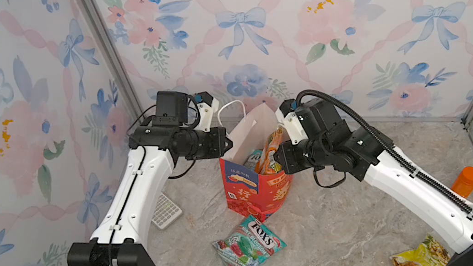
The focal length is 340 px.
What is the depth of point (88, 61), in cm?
95.0
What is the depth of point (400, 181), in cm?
51.8
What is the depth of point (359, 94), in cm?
119.4
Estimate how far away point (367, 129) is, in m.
0.54
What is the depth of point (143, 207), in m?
0.49
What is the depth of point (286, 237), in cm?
95.0
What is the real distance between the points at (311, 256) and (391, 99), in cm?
63.4
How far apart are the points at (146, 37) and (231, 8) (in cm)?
27.7
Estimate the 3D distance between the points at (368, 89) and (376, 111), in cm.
11.0
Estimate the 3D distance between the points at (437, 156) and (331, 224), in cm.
44.9
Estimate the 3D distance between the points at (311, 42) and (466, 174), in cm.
59.3
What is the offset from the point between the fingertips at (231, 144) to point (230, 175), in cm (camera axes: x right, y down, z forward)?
0.0, 7.5, -1.2
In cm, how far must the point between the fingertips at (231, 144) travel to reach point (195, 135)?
14.2
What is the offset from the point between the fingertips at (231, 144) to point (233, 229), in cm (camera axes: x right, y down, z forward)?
-1.3, 23.5, 11.9
